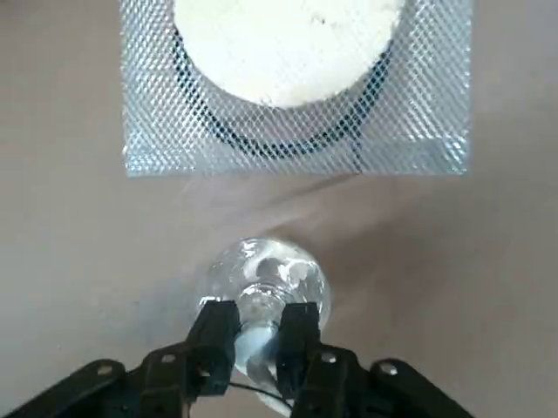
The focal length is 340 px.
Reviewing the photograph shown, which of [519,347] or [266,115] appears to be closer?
[266,115]

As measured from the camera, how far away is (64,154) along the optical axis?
27.0 cm

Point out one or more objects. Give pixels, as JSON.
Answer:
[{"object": "alcohol lamp", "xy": [266, 278]}]

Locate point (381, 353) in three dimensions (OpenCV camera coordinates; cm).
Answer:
(7.8, 11.1, 26.4)

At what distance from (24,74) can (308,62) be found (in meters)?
0.262

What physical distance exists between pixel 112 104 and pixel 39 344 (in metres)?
0.219

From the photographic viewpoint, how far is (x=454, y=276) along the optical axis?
0.821 feet

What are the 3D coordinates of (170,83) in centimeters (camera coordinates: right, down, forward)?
(-4.3, -5.0, 13.0)

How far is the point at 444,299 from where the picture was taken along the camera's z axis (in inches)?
9.97

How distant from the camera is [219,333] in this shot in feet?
0.378

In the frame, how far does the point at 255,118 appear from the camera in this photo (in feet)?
0.420

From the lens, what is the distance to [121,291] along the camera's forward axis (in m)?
0.279

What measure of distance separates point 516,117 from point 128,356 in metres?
0.354

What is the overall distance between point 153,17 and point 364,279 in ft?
0.696

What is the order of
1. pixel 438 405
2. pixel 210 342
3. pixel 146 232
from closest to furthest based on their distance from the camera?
pixel 438 405 → pixel 210 342 → pixel 146 232

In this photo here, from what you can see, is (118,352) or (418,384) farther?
(118,352)

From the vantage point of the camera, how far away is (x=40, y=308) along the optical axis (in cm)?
28.9

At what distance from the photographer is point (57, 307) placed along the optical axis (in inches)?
11.33
